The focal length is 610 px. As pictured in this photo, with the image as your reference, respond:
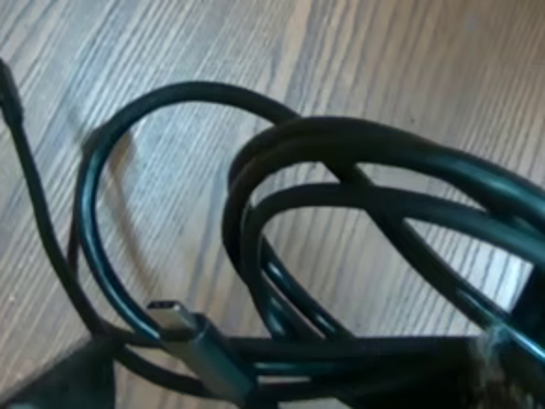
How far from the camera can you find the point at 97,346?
0.091m

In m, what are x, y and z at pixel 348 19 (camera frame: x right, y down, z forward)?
(0.044, -0.106, 0.336)

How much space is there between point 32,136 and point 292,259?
0.152 m

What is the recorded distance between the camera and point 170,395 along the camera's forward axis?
324mm

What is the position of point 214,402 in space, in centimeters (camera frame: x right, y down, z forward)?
(-2.9, 10.2, 32.5)

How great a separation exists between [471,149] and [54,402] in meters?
0.305

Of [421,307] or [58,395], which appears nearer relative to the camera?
[58,395]

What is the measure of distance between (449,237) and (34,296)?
0.731 feet

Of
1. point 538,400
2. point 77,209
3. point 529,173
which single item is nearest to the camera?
point 538,400

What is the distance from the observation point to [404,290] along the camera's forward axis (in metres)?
0.334

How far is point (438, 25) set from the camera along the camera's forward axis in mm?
340

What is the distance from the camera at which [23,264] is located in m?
0.320

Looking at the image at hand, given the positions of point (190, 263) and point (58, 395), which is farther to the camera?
point (190, 263)

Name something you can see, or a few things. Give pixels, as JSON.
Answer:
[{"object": "cables", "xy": [363, 175]}]

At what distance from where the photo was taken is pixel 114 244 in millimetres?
324

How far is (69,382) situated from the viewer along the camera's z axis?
79mm

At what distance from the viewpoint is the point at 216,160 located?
329 millimetres

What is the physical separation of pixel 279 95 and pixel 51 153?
4.91 inches
